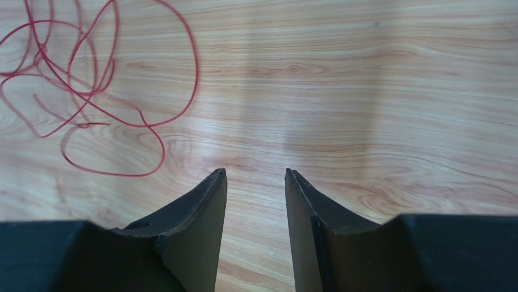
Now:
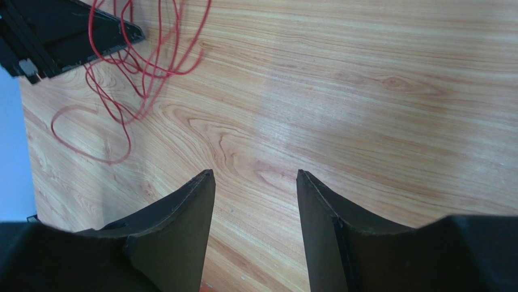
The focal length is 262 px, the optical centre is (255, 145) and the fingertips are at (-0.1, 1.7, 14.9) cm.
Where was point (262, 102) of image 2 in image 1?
[200, 106]
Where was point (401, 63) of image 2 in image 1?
[295, 54]
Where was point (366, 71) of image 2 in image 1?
[273, 64]
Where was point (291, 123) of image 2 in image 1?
[226, 118]
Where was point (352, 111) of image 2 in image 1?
[269, 97]
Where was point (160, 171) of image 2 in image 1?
[117, 193]
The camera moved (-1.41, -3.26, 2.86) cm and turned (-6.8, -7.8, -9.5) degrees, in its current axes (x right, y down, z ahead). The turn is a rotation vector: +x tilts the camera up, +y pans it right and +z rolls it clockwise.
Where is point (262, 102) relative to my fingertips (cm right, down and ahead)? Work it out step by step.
In image 1: (200, 106)
Lens distortion: small
With the camera's turn undone = (200, 106) rotated by (6.8, 7.8, 9.5) degrees = (245, 69)
Shift in y = 69 − 102 = -33 px
Pixels from centre = 69 − 145 = -76 px
Depth = (focal length × move down − pixels from centre × move ahead) ÷ shift = (262 × (-3.26) − (-76) × 2.86) ÷ (-33) = (-854.12 − (-217.36)) ÷ (-33) = -636.76 ÷ (-33) = 19.3 cm
Right of the camera = (x − centre x) × depth ÷ focal length = (262 − 255) × 19.3 ÷ 262 = 0.5 cm
Down from the camera = (y − centre y) × depth ÷ focal length = (102 − 145) × 19.3 ÷ 262 = -3.2 cm
Offset = (right, down, depth) − fingertips = (0.5, -3.2, 19.3) − (-0.1, 1.7, 14.9) = (0.6, -4.9, 4.4) cm
Between the fingers? no
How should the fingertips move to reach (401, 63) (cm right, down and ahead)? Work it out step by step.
In image 1: (295, 54)
Lens distortion: small
With the camera's turn undone = (295, 54) rotated by (6.8, 7.8, 9.5) degrees = (354, 25)
Shift in x = 354 − 401 = -47 px
Pixels from centre = 354 − 255 = 99 px
Depth = (focal length × move right − pixels from centre × move ahead) ÷ shift = (262 × (-1.41) − 99 × 2.86) ÷ (-47) = (-369.42 − 283.14) ÷ (-47) = -652.56 ÷ (-47) = 13.9 cm
Right of the camera = (x − centre x) × depth ÷ focal length = (401 − 255) × 13.9 ÷ 262 = 7.7 cm
Down from the camera = (y − centre y) × depth ÷ focal length = (63 − 145) × 13.9 ÷ 262 = -4.4 cm
Offset = (right, down, depth) − fingertips = (7.7, -4.4, 13.9) − (-0.1, 1.7, 14.9) = (7.8, -6.1, -1.0) cm
Between the fingers? no
